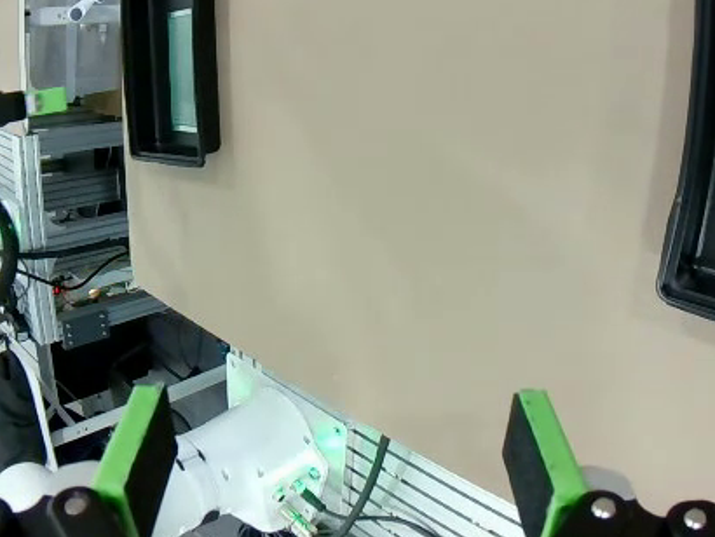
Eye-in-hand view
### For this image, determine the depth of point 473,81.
About 14.3 in

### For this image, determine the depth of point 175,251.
About 25.7 in

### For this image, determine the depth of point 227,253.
About 23.1 in

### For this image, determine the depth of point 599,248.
About 13.1 in

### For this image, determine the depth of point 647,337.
About 12.7 in

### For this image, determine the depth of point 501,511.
About 23.9 in

